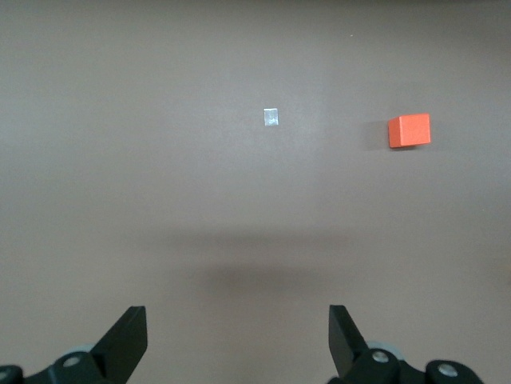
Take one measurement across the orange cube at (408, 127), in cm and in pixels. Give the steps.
Physical span ≈ 4.9 cm
Edges: (407, 115), (410, 145)
Apparent span = √((410 - 407)² + (145 - 115)²) = 30 px
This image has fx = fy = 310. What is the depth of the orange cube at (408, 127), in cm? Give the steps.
Depth = focal length × physical span / apparent span = 310 × 4.9 / 30 = 50.6 cm
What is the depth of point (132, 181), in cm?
56.9
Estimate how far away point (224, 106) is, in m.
0.555
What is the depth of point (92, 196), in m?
0.572
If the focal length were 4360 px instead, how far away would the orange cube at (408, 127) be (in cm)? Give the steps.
Depth = focal length × physical span / apparent span = 4360 × 4.9 / 30 = 712.1 cm
